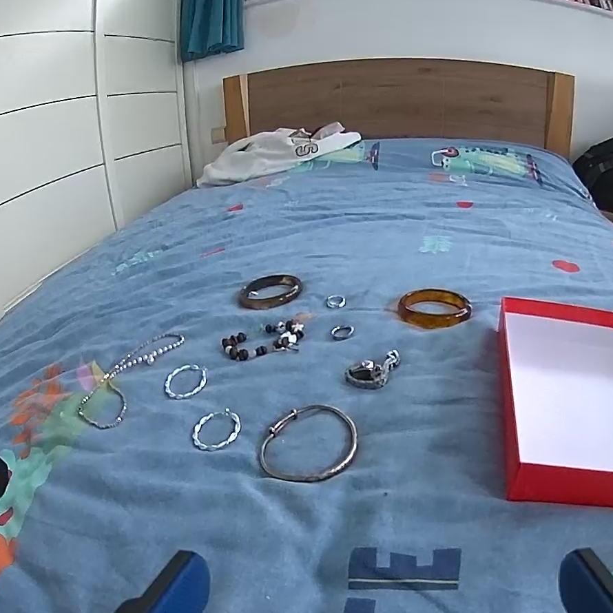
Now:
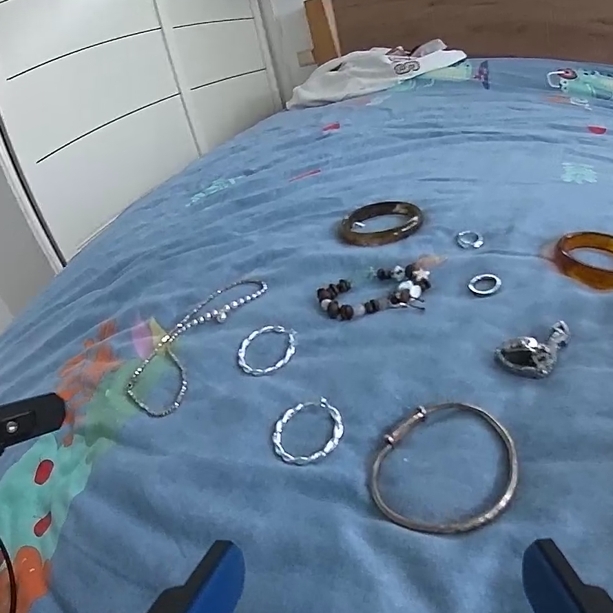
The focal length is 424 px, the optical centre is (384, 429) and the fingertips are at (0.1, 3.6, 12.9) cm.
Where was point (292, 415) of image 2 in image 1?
[205, 421]
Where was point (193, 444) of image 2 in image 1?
[135, 444]
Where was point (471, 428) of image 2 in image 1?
[327, 419]
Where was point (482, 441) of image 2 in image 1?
[334, 426]
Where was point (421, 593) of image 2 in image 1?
[295, 516]
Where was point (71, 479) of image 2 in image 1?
[32, 478]
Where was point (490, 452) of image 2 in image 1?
[339, 432]
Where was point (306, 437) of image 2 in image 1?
[215, 433]
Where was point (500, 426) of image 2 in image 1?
[346, 417]
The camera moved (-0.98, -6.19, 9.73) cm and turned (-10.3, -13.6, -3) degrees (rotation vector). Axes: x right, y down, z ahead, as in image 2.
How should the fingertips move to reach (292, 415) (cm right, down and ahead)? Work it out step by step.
Match in image 1: (205, 421)
Lens distortion: small
Without the rotation = (205, 421) rotated by (10.3, 13.6, 3) degrees = (315, 340)
Shift in y = 340 - 415 = -75 px
Pixels from centre = 340 - 429 = -89 px
Depth = (focal length · move down - pixels from centre · move ahead) / shift = (424 · (-6.19) - (-89) · 9.73) / (-75) = (-2624.56 - (-865.97)) / (-75) = -1758.59 / (-75) = 23.4 cm
Right of the camera = (x - centre x) · depth / focal length = (292 - 384) · 23.4 / 424 = -5.1 cm
Down from the camera = (y - centre y) · depth / focal length = (415 - 429) · 23.4 / 424 = -0.8 cm
Offset = (right, down, depth) - fingertips = (-5.1, -0.8, 23.4) - (0.1, 3.6, 12.9) = (-5.2, -4.4, 10.5) cm
If I closed now, would that point be between the fingertips? no
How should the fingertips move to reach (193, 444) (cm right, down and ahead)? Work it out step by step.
Match in image 1: (135, 444)
Lens distortion: noticeable, but triangulation still works here
Without the rotation = (135, 444) rotated by (10.3, 13.6, 3) degrees = (255, 360)
Shift in y = 360 - 444 = -84 px
Pixels from centre = 360 - 429 = -69 px
Depth = (focal length · move down - pixels from centre · move ahead) / shift = (424 · (-6.19) - (-69) · 9.73) / (-84) = (-2624.56 - (-671.37)) / (-84) = -1953.19 / (-84) = 23.3 cm
Right of the camera ≈ -11.2 cm
Down from the camera ≈ 0.9 cm
Offset = (right, down, depth) - fingertips = (-11.2, 0.9, 23.3) - (0.1, 3.6, 12.9) = (-11.3, -2.7, 10.4) cm
If I closed now, would that point be between the fingertips? no
